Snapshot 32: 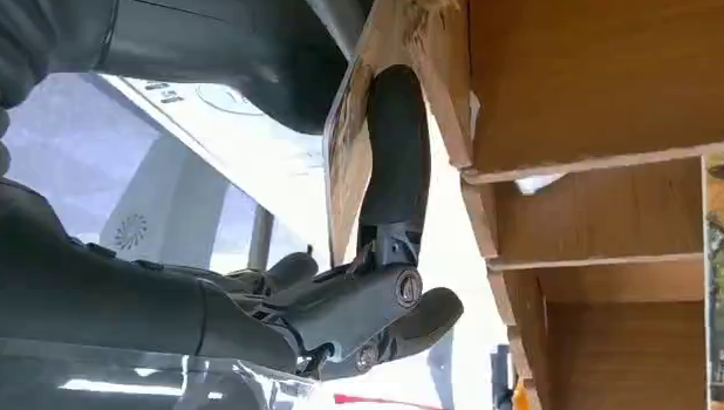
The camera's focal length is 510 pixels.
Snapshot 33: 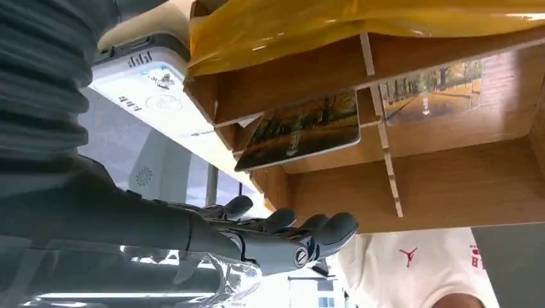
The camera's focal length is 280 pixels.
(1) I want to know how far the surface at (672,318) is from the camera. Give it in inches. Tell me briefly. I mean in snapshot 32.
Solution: Roughly 7.0 inches from the viewpoint.
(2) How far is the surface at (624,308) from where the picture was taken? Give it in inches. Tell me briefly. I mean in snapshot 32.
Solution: Approximately 7.3 inches.
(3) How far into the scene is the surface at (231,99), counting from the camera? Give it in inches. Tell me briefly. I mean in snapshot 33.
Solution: Roughly 7.0 inches from the viewpoint.
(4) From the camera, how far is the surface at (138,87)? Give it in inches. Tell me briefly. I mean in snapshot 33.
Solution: It's roughly 8.9 inches from the lens.
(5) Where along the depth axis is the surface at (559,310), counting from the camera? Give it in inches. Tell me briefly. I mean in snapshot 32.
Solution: Around 7.6 inches.
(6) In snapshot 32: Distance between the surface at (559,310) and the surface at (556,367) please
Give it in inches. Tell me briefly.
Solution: It comes to 0.8 inches.
